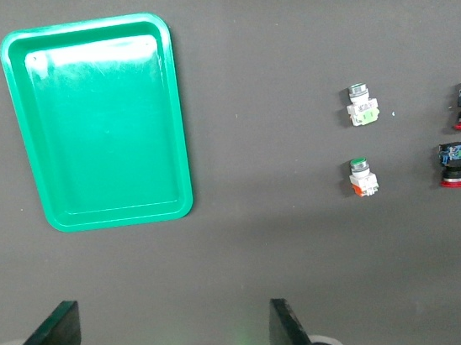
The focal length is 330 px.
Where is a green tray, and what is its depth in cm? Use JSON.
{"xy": [93, 83], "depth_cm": 53.3}
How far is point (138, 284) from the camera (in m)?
0.647
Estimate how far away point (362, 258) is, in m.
0.631
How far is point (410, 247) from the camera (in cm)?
62.4
